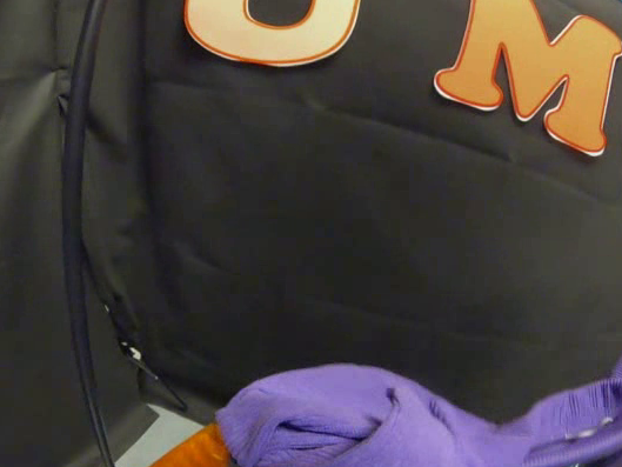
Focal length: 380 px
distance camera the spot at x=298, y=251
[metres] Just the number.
0.653

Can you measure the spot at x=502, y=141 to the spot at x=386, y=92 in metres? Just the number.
0.207

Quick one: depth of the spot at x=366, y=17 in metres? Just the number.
0.485

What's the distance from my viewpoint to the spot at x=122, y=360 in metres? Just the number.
0.796

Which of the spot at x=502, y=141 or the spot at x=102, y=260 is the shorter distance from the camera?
spot at x=502, y=141

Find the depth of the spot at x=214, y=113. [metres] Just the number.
0.580

